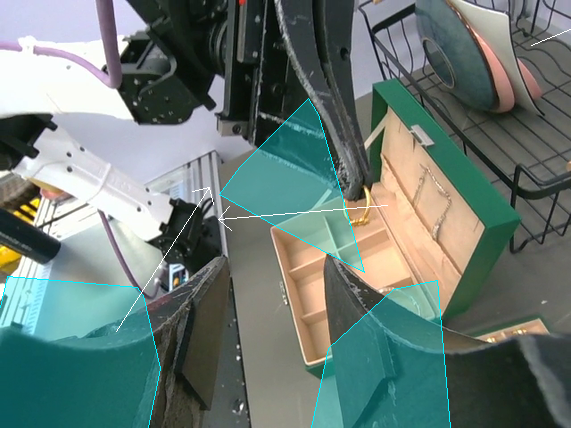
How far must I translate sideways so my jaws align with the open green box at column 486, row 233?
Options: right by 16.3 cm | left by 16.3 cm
right by 16.3 cm

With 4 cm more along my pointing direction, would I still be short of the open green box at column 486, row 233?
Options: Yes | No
Yes

